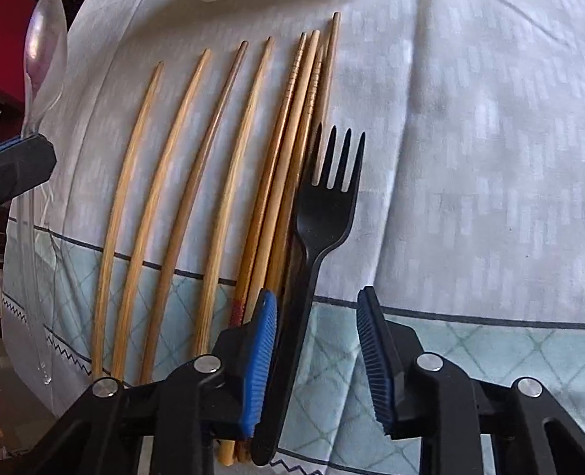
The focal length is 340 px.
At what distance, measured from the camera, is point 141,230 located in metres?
0.188

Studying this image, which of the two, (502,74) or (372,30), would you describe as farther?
(372,30)

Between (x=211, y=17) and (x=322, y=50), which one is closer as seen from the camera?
(x=322, y=50)

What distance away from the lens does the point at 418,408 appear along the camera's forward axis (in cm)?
6.7

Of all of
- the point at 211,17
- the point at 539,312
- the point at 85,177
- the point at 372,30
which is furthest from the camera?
the point at 85,177

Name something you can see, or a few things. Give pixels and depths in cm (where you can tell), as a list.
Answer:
- spoon [47, 37]
- black plastic fork [330, 208]: 14.6 cm
- pale patterned cloth [534, 103]: 11.9 cm

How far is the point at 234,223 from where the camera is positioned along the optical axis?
16.8 centimetres

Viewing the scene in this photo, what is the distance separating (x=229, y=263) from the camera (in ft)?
0.549

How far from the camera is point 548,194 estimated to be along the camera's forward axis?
0.380 ft

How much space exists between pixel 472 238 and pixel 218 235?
11.8 centimetres

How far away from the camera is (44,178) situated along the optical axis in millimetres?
104

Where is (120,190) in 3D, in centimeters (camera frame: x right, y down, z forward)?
(-11.2, -2.9, 19.9)

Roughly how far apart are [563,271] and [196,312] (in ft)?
0.587

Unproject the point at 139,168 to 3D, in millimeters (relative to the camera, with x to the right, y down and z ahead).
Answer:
(-99, -43, 199)

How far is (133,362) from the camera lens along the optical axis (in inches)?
7.37

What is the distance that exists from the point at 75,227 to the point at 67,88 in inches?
6.09

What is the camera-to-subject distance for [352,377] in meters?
0.140

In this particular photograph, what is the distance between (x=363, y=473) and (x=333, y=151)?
0.513 feet
